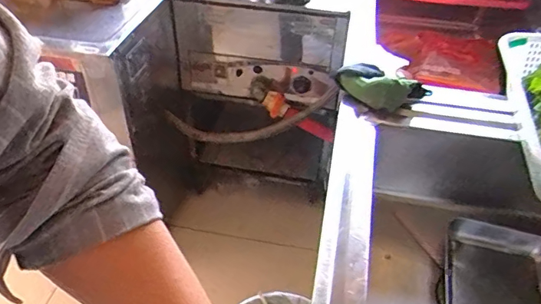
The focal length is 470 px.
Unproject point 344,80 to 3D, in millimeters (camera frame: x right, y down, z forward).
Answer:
(159, -152, 1000)

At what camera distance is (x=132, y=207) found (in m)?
0.302

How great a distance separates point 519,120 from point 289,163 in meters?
0.987

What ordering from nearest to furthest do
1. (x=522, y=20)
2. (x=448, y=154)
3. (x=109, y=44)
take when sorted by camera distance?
(x=448, y=154) < (x=109, y=44) < (x=522, y=20)

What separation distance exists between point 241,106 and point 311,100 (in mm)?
242

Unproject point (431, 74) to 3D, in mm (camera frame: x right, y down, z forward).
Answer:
(488, -236, 1423)

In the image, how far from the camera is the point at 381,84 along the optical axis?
3.058ft

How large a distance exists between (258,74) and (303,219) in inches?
22.30

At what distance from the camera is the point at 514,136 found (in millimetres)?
882

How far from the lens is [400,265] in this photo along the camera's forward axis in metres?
0.887

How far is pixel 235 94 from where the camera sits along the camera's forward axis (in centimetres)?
158.7

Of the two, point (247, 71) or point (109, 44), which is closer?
point (109, 44)

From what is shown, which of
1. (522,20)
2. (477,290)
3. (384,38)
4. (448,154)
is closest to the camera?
(477,290)

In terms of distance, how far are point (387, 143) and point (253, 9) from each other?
0.694 meters

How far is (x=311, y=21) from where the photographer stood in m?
1.374

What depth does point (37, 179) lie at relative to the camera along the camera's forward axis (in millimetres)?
288

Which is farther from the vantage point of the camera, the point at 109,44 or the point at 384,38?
the point at 384,38

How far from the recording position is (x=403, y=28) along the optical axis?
1.786 m

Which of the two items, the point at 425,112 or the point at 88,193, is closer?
the point at 88,193

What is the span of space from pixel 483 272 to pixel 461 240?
6.9 cm

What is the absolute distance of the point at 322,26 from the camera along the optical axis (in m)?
1.379

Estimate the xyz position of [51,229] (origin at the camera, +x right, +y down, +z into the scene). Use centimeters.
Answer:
(-13.5, 4.7, 28.4)

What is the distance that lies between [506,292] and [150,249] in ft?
2.482
